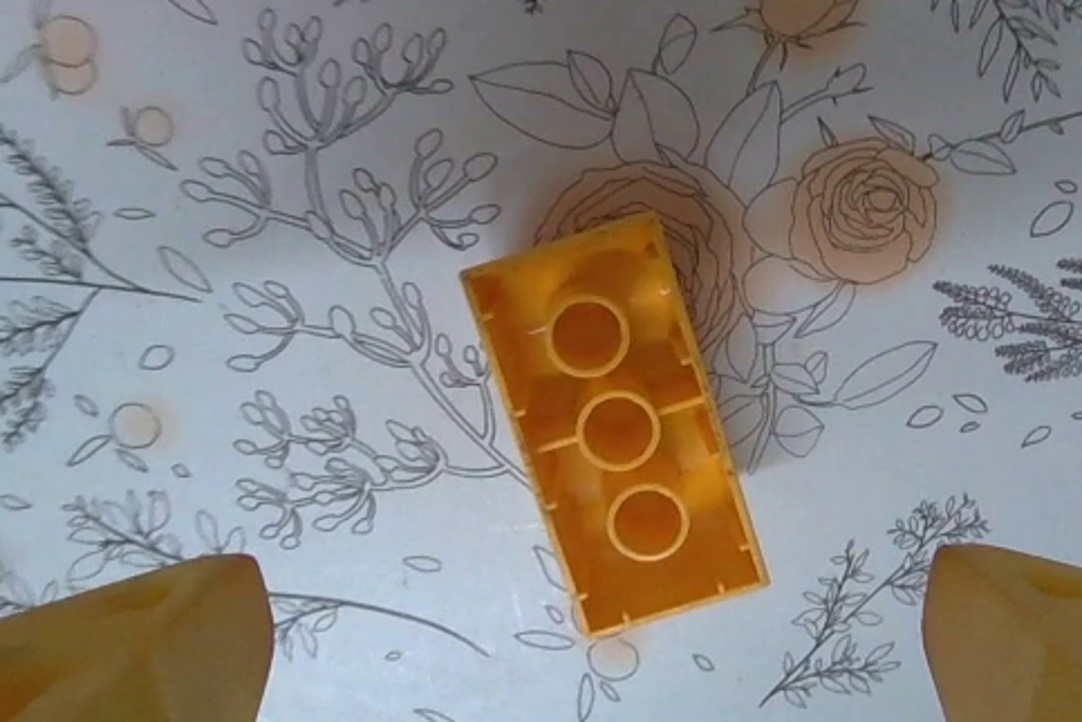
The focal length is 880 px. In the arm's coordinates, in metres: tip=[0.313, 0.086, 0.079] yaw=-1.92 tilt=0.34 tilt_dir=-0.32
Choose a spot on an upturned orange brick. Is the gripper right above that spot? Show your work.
Upturned orange brick: pixel (610, 424)
Where the gripper would land: (598, 456)
Offset right in the image ≈ 0.002 m
Offset up in the image ≈ 0.004 m
Image right, in the arm's axes = (cos(yaw), sin(yaw)) = (cos(-1.92), sin(-1.92)) = (-0.342, -0.940)
Image up, in the arm's axes = (-sin(yaw), cos(yaw)) = (0.940, -0.342)
Move = offset right × image right + offset up × image up = 0.002 × (-0.342, -0.940) + 0.004 × (0.940, -0.342) = (0.003, -0.003) m
Target = tip + move = (0.313, 0.086) + (0.003, -0.003) = (0.316, 0.083) m
Length of the move = √(0.003² + (-0.003)²) = 0.004 m
Lined up (within 0.02 m)? 0.004 < 0.02, so yes
